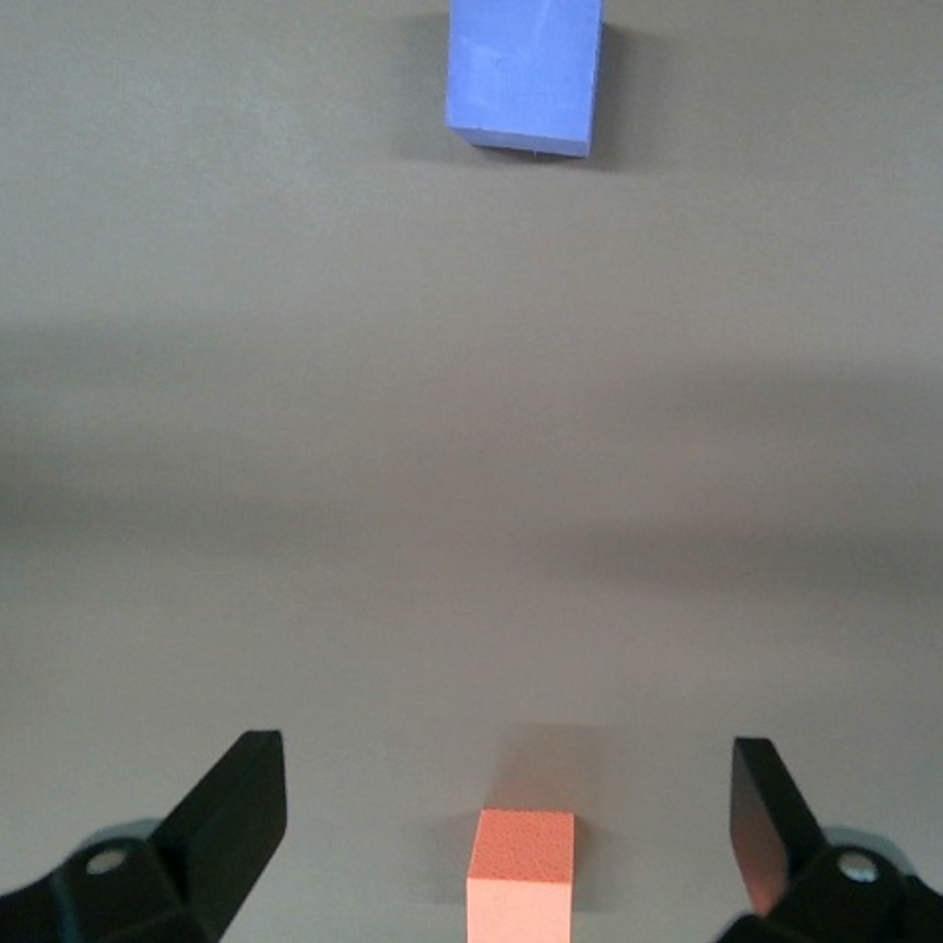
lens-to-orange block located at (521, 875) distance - 442 millimeters
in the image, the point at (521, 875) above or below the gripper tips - below
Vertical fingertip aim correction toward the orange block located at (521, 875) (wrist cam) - down
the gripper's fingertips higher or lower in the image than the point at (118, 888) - higher
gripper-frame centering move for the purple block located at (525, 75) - 4 millimeters left; 205 millimeters up
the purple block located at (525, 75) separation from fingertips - 266 millimeters
